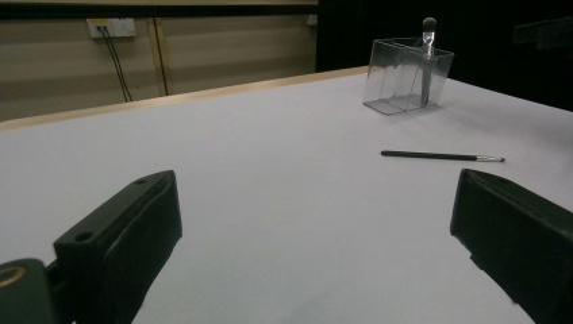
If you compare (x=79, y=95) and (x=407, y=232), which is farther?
(x=79, y=95)

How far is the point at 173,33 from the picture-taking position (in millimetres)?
1378

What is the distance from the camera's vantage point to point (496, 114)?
18.73 inches

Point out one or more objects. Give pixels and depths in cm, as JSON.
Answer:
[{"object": "organiser", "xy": [407, 76], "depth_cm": 42.3}, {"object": "loose brush", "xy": [441, 155], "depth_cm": 34.6}]

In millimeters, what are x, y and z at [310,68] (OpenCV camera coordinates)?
(163, -622, 1943)

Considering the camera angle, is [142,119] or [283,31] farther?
[283,31]

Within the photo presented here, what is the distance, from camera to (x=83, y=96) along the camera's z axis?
1.265 meters

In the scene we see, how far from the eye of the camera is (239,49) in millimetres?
1604

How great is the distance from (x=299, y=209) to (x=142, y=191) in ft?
0.633

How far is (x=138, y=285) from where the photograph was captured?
68 millimetres

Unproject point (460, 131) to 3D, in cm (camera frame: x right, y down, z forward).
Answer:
(24.9, -4.3, 41.4)

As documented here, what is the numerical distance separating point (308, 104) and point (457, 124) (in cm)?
22.4

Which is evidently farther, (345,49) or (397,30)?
(345,49)

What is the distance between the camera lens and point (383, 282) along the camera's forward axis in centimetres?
19.9

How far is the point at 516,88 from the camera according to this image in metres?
0.803

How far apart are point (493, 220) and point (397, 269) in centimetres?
15.1

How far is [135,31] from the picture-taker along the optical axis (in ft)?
4.184
